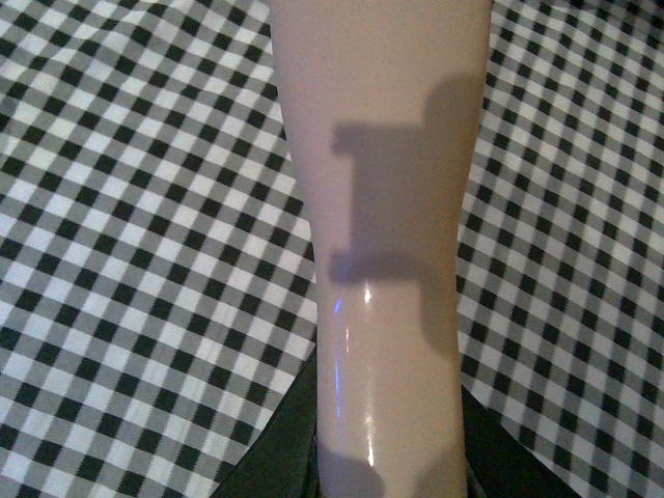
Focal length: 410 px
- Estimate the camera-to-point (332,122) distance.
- around 2.9 inches
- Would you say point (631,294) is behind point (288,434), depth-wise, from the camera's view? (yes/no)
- yes
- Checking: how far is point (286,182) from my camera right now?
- around 9.1 inches
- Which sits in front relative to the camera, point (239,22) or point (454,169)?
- point (454,169)
